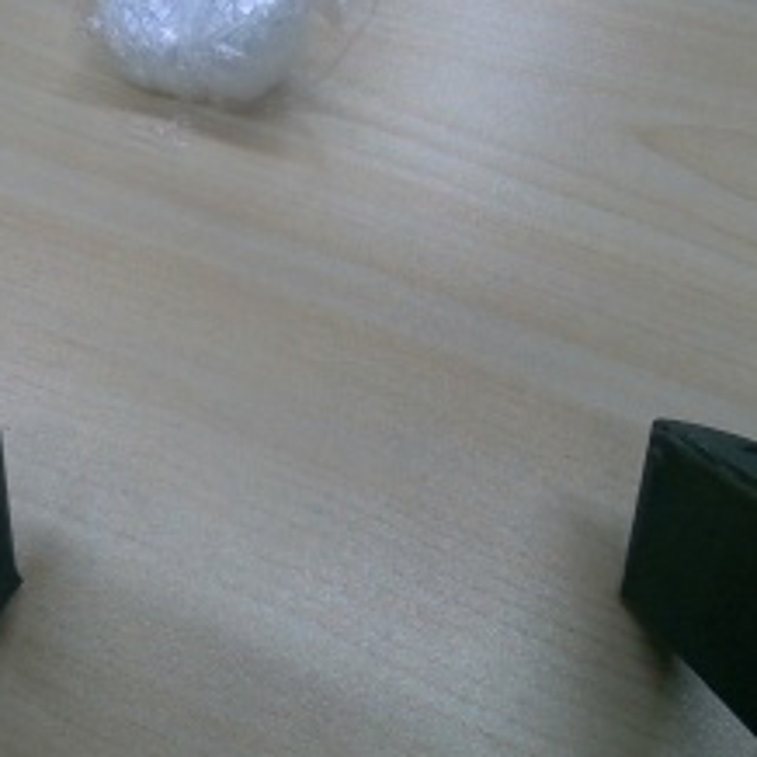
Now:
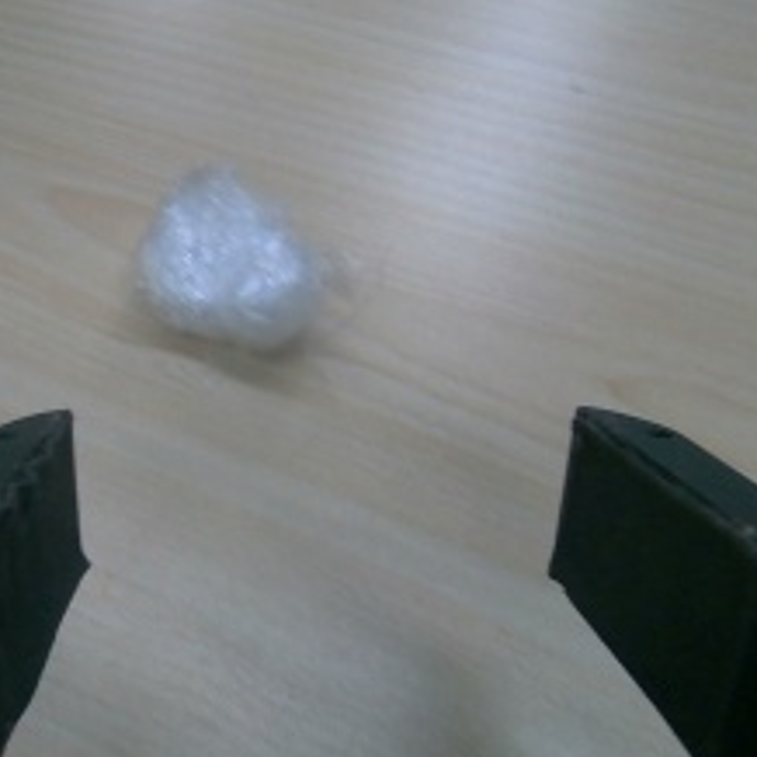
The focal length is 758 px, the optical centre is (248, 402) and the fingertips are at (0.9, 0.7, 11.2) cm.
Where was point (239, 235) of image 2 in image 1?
out of view
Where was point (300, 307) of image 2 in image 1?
[280, 39]
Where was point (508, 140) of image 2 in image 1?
out of view
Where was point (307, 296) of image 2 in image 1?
[288, 24]
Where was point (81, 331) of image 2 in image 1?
[32, 94]
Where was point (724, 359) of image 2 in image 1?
out of view
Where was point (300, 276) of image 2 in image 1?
out of view
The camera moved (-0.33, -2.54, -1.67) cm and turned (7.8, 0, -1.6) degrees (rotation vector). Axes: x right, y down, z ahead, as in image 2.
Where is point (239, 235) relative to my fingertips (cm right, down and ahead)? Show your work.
Match in image 1: out of view, so can't triangulate
Depth ≈ 17.6 cm
Right of the camera = (x − centre x) × depth ÷ focal length = (239 − 248) × 17.6 ÷ 758 = -0.2 cm
Down from the camera = (y − centre y) × depth ÷ focal length = (235 − 402) × 17.6 ÷ 758 = -3.9 cm
Offset = (right, down, depth) − fingertips = (-0.2, -3.9, 17.6) − (0.9, 0.7, 11.2) = (-1.1, -4.6, 6.4) cm
Would closing now pinch that exact spot? no
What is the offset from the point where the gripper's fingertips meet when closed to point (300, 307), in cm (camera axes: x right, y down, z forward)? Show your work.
Match in image 1: (280, 39)
Lens distortion: small
Without the rotation = (280, 39) rotated by (-7.8, 0, 1.6) degrees = (287, 160)
Shift in y = 160 − 307 = -147 px
Pixels from centre = 160 − 402 = -242 px
Depth = (focal length × move down − pixels from centre × move ahead) ÷ shift = (758 × (-2.54) − (-242) × (-1.67)) ÷ (-147) = (-1925.32 − 404.14) ÷ (-147) = -2329.46 ÷ (-147) = 15.8 cm
Right of the camera = (x − centre x) × depth ÷ focal length = (300 − 248) × 15.8 ÷ 758 = 1.1 cm
Down from the camera = (y − centre y) × depth ÷ focal length = (307 − 402) × 15.8 ÷ 758 = -2.0 cm
Offset = (right, down, depth) − fingertips = (1.1, -2.0, 15.8) − (0.9, 0.7, 11.2) = (0.2, -2.7, 4.6) cm
Would closing now pinch that exact spot? no
